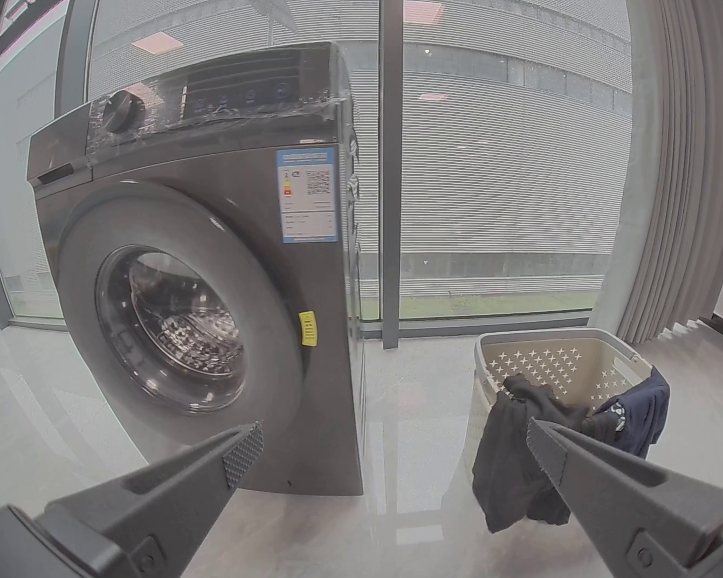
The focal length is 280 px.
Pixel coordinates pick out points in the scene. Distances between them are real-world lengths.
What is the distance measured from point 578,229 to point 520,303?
0.463 meters

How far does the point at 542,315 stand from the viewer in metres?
1.238

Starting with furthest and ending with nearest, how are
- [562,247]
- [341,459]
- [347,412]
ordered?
[562,247]
[341,459]
[347,412]

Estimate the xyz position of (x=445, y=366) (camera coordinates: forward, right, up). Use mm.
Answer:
(1017, 317, -299)

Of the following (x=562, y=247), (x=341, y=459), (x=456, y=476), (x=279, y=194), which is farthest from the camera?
(x=562, y=247)

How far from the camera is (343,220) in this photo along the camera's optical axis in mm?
331

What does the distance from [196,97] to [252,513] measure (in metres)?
0.789

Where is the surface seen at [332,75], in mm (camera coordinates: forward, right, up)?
(259, -36, 230)

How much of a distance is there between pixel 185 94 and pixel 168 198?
127 millimetres

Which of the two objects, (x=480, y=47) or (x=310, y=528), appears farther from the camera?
(x=480, y=47)

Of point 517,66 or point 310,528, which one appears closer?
point 310,528

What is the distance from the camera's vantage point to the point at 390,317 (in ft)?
3.593

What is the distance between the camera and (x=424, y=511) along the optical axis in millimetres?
522

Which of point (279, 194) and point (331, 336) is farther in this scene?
point (331, 336)

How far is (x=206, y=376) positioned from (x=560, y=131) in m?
1.477

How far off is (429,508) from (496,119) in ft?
4.255

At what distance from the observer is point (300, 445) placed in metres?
0.486

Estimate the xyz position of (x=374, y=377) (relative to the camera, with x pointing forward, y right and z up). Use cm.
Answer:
(98.8, 4.4, -32.0)

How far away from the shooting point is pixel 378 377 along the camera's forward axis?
0.986 metres

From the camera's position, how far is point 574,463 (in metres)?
0.062

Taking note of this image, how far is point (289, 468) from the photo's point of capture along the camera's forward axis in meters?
0.520

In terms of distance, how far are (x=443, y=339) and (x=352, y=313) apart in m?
0.881

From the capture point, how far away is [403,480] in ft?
1.990
